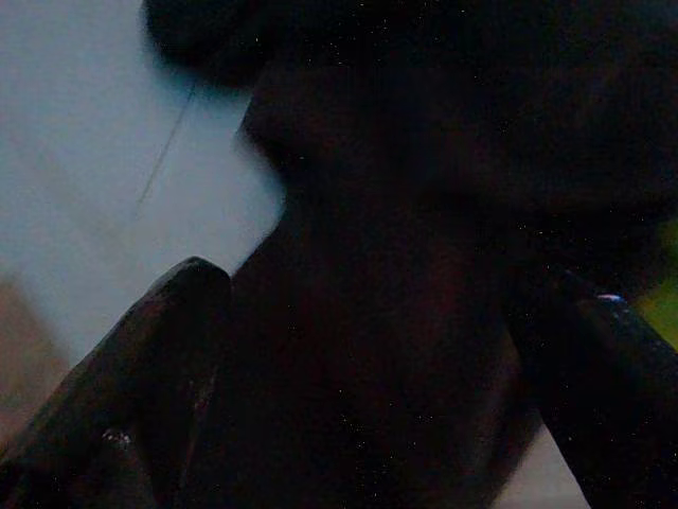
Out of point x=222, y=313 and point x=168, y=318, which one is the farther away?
point x=222, y=313
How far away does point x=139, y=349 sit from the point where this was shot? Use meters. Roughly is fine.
0.06 m
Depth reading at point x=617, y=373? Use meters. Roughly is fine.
0.06 m
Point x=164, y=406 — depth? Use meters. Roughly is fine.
0.06 m
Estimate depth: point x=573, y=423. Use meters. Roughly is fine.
0.07 m
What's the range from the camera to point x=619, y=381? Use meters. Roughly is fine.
0.06 m
